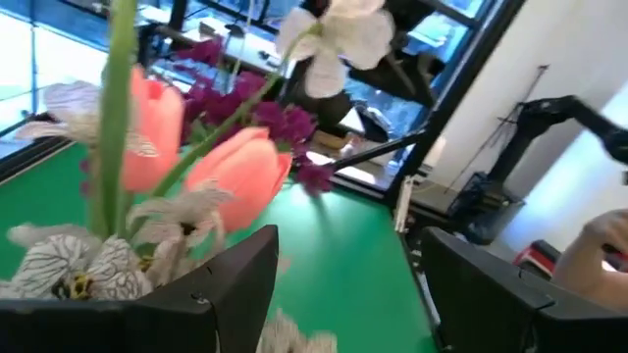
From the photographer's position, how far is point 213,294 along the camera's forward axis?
59 mm

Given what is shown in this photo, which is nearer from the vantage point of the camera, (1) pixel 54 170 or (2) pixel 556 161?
(1) pixel 54 170

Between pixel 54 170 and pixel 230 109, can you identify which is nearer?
pixel 230 109

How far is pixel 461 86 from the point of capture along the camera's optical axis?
741mm

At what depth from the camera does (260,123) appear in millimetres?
280

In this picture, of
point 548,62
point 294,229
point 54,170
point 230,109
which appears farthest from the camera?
point 548,62

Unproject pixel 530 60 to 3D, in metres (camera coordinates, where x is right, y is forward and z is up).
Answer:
(1.987, 2.925, 1.115)

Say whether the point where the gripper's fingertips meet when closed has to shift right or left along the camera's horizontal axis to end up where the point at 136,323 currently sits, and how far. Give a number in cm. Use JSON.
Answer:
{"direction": "left", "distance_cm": 3.1}

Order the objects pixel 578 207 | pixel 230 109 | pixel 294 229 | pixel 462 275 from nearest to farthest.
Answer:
1. pixel 462 275
2. pixel 230 109
3. pixel 294 229
4. pixel 578 207

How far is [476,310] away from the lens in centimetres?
6.8

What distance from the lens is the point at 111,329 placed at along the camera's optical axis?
35mm

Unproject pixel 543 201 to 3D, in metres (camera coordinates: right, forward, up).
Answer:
(2.029, 2.822, -0.194)

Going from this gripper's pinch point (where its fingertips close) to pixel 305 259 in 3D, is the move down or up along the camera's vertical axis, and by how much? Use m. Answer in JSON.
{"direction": "down", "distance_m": 0.129}

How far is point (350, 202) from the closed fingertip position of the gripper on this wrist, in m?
0.74

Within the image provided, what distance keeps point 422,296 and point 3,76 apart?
9.523 feet

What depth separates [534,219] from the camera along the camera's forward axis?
2803 mm

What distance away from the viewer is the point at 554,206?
271.0 centimetres

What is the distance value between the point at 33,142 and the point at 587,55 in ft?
12.62

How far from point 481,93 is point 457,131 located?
0.43 meters

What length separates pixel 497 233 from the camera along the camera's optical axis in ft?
9.54

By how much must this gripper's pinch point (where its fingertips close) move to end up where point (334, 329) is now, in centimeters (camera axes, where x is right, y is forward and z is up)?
(1.6, 37.9, -21.3)

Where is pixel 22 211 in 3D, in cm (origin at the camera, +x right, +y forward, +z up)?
(-40.3, 42.9, -4.3)

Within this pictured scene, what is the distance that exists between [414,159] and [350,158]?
16.9 centimetres

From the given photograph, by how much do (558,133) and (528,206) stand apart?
0.73 m

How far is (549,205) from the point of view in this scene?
2.76 meters

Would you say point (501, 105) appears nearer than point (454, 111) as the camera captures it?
No

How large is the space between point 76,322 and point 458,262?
0.07m
